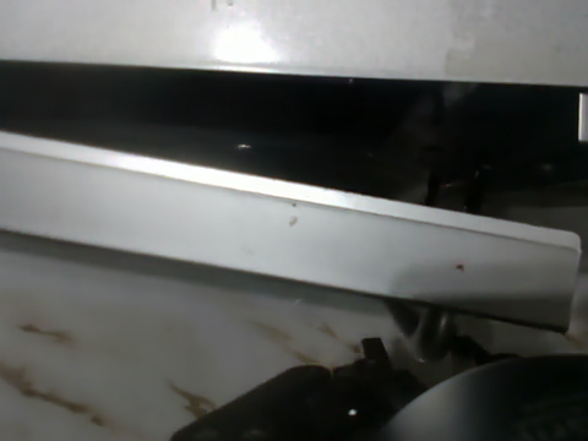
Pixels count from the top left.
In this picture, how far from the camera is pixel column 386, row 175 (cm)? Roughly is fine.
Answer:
40cm
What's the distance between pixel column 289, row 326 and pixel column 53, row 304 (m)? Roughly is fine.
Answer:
0.18m
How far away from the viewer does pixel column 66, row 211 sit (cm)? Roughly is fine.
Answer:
16cm
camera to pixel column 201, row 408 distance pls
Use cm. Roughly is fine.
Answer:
43cm
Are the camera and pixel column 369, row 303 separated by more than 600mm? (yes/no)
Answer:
no
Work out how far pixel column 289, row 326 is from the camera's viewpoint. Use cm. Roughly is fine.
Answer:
42cm
